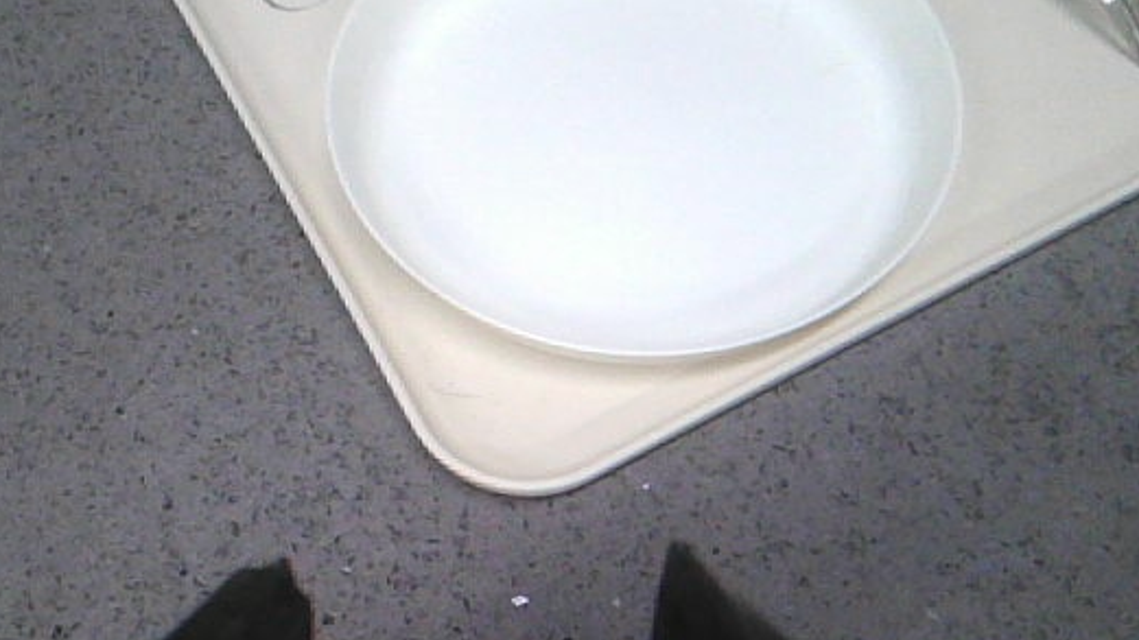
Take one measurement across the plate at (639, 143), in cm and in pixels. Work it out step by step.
True size ≈ 18.1 cm
Edge pixels: (329, 141), (958, 141)
Apparent size = 958 − 329 = 629 px
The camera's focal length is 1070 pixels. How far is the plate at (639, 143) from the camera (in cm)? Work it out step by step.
Depth = focal length × true size ÷ apparent size = 1070 × 18.1 ÷ 629 = 30.8 cm
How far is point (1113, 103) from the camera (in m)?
0.328
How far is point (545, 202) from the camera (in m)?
0.323
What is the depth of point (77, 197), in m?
0.336
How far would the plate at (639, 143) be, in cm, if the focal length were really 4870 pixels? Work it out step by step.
Depth = focal length × true size ÷ apparent size = 4870 × 18.1 ÷ 629 = 140.1 cm
